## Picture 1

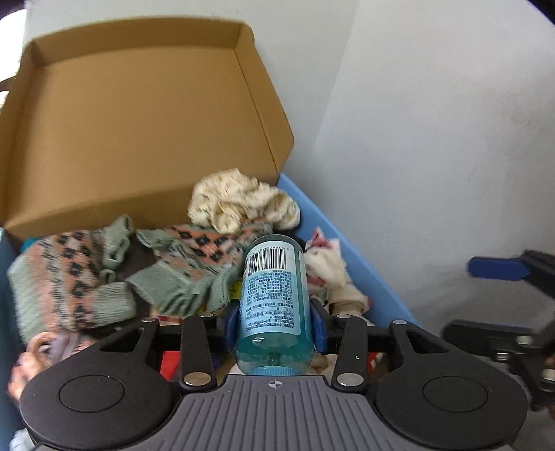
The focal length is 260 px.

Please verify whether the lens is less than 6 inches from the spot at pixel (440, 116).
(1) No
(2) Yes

(1) No

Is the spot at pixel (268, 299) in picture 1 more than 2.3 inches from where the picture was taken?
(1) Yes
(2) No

(1) Yes

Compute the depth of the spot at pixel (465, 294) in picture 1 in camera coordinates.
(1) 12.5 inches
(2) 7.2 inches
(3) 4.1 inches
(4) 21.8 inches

(1) 12.5 inches

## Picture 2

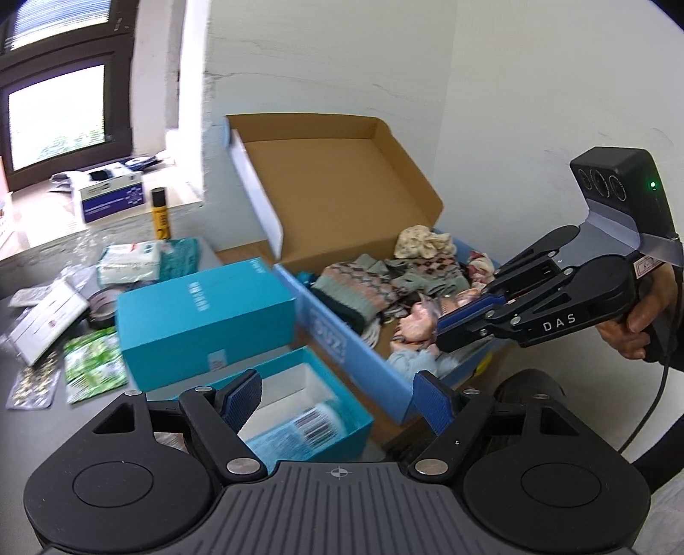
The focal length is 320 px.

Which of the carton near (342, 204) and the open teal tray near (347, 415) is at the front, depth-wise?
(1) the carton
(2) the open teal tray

(2) the open teal tray

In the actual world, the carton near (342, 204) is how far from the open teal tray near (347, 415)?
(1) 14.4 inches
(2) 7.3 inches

(1) 14.4 inches

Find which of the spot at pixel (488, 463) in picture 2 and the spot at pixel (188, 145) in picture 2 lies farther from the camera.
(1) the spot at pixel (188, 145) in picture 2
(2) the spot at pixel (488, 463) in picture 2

(1) the spot at pixel (188, 145) in picture 2

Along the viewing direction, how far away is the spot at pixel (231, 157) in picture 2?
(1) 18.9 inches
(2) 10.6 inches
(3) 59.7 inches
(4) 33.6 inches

(1) 18.9 inches

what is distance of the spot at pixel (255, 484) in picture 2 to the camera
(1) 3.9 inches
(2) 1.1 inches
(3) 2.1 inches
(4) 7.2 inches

(3) 2.1 inches

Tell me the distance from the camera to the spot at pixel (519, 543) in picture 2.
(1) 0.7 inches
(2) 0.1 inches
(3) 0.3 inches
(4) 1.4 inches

(4) 1.4 inches

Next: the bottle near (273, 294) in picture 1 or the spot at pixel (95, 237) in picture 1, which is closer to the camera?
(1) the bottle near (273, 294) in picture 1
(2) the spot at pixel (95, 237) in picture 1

(1) the bottle near (273, 294) in picture 1

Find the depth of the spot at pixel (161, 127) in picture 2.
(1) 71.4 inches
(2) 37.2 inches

(2) 37.2 inches

